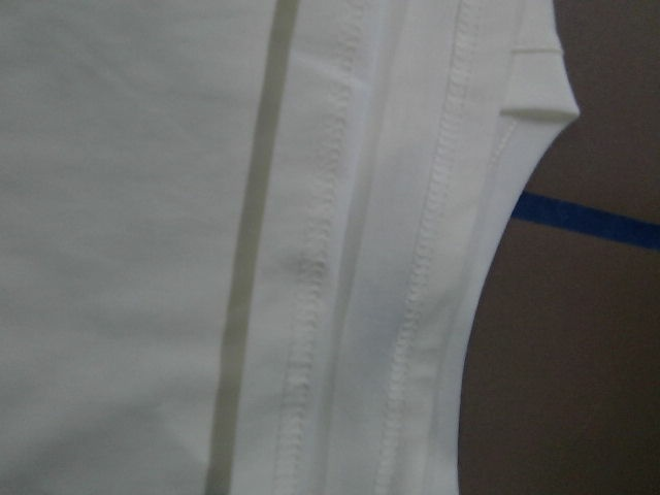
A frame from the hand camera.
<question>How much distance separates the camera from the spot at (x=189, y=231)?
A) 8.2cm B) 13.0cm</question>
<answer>B)</answer>
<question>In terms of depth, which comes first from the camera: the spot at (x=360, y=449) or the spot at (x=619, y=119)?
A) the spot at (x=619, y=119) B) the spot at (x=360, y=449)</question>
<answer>B)</answer>
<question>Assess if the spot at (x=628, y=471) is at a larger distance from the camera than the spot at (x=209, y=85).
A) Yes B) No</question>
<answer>A)</answer>
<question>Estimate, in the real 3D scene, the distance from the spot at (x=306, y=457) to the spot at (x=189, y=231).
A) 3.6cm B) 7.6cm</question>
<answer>B)</answer>
